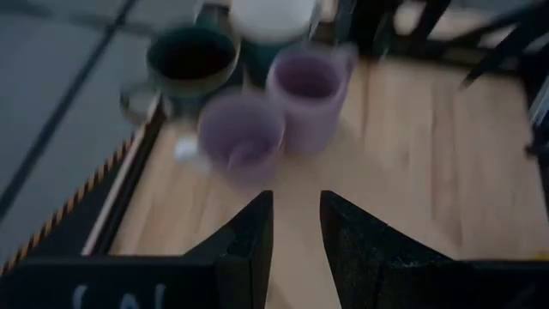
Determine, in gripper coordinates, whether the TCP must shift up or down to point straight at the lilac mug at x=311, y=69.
up
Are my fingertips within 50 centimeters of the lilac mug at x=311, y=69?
yes
